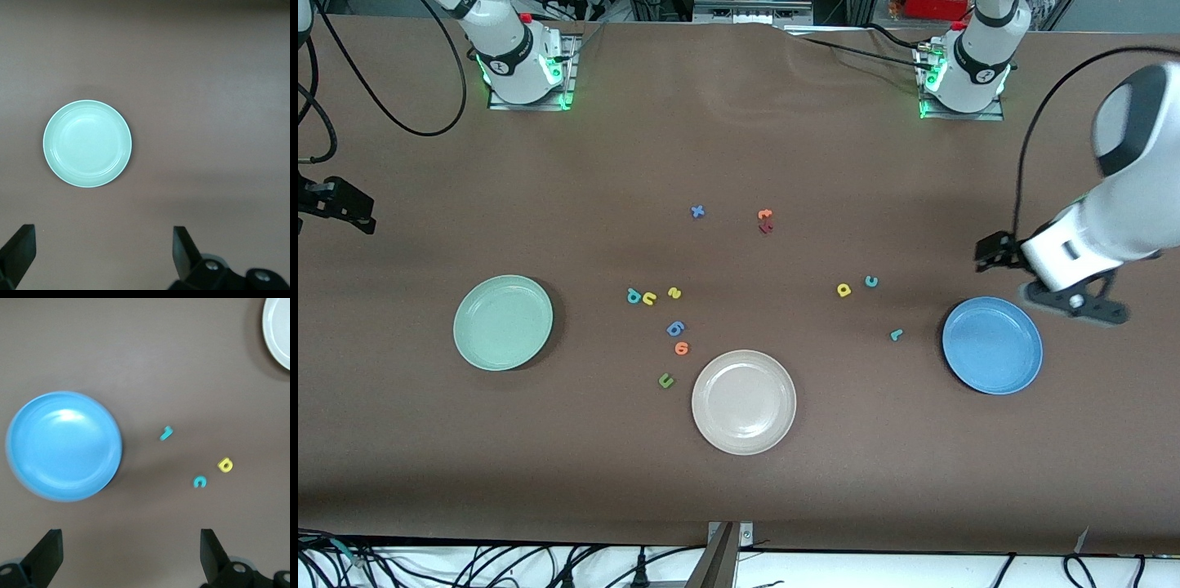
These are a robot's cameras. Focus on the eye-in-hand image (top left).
Distance, please: fingertips to the green plate @ (87, 143).
About 39.3 cm.
